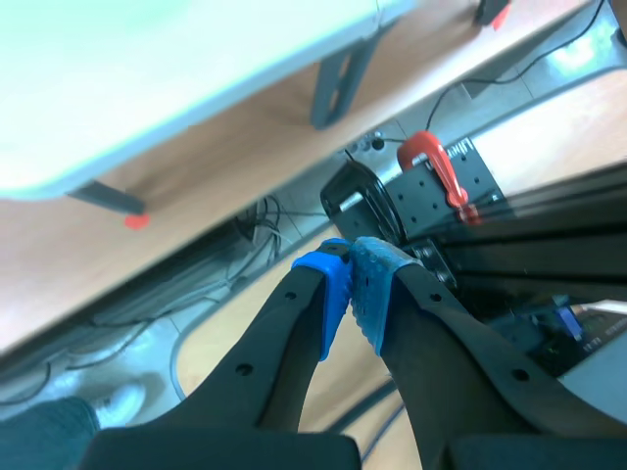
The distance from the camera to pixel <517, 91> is 1171 millimetres.
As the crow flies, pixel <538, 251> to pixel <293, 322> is 215 millimetres.
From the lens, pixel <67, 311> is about 419 millimetres away.
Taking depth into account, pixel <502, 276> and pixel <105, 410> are 1045 millimetres apart.
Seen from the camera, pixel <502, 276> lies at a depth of 300 millimetres.
